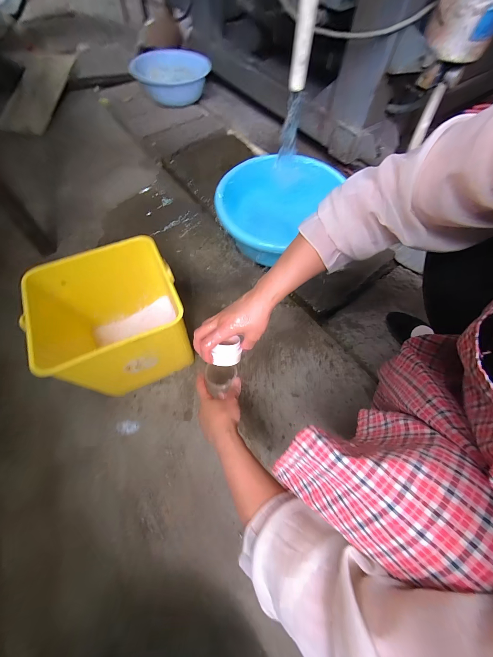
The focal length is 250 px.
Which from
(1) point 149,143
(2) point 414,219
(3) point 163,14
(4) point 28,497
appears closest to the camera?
(2) point 414,219

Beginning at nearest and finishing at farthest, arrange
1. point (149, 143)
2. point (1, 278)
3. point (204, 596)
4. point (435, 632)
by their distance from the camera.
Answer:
point (435, 632)
point (204, 596)
point (1, 278)
point (149, 143)

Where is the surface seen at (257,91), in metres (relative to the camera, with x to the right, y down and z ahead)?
(0.046, -0.955, 1.007)

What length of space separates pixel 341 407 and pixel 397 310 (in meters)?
0.335

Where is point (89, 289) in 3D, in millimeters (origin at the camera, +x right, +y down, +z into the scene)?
(-346, -86, 551)

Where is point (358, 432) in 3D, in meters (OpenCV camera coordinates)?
(0.125, 0.116, 0.280)

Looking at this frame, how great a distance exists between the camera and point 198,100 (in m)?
1.123

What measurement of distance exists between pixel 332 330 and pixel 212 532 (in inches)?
20.73

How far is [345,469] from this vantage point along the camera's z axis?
194 millimetres

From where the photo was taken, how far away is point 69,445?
0.530 m

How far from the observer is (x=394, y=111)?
83.9cm

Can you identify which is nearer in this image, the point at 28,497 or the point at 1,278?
the point at 28,497

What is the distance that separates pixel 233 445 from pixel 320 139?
1.085 metres

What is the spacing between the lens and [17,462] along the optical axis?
48.9 cm

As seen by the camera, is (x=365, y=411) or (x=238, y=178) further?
(x=238, y=178)

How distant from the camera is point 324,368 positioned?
626mm

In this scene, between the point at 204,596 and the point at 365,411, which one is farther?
the point at 204,596

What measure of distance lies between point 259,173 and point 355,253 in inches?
21.30

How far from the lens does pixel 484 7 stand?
0.567m

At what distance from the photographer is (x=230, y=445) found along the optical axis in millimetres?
334

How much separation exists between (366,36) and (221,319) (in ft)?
2.950

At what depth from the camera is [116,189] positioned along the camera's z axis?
3.088 feet

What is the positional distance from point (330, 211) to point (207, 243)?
1.813 feet
